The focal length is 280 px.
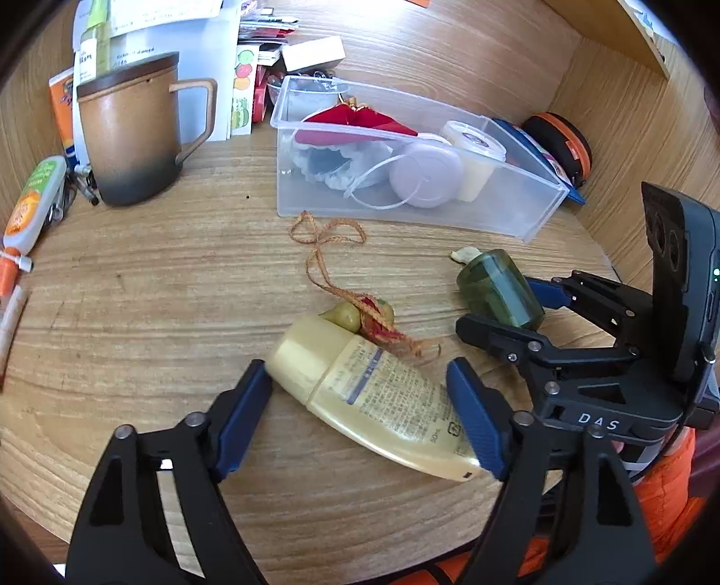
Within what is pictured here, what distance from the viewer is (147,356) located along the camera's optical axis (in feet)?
0.357

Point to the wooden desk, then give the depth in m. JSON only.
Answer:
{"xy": [157, 292], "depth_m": 0.130}

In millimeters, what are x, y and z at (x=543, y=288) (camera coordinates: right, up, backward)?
(127, 2, -161)

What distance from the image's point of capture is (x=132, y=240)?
14.5 cm

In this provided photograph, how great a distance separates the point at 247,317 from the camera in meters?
0.138

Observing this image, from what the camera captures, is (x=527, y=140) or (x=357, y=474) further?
(x=527, y=140)

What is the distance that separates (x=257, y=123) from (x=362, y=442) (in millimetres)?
355

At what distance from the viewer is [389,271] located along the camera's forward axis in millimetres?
182

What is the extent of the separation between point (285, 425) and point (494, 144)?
295 mm

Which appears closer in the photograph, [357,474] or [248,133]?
[357,474]

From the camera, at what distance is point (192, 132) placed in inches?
8.95

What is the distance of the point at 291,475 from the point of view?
0.319ft

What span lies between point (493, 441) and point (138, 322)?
17.2 centimetres

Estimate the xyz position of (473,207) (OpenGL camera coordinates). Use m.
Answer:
(0.095, 0.070, -0.211)

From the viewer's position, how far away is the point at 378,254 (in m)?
0.189

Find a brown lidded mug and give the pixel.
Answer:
(130, 139)

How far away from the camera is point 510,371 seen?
6.12 inches

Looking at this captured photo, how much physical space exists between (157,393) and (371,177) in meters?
0.179

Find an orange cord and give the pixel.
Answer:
[365, 315]

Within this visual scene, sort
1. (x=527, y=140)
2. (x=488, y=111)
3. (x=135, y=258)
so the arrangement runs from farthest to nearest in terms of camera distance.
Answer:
(x=488, y=111)
(x=527, y=140)
(x=135, y=258)

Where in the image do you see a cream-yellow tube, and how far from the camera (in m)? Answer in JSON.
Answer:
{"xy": [374, 395], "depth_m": 0.100}
